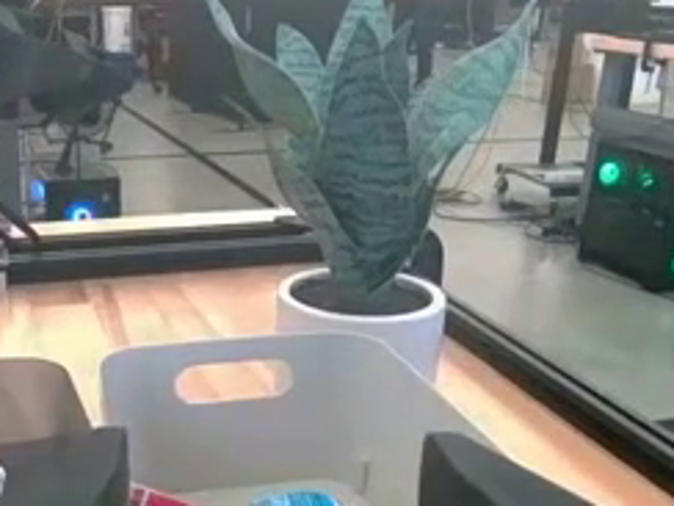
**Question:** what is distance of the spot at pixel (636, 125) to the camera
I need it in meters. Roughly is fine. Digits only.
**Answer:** 3.69

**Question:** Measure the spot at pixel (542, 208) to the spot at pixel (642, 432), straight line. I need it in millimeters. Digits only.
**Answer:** 3688

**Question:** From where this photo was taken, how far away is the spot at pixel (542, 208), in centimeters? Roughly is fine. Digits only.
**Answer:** 412

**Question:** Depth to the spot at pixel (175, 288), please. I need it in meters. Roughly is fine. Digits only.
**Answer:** 0.74

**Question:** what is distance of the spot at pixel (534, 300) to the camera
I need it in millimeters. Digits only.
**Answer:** 3196

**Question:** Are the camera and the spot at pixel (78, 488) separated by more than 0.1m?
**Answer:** No

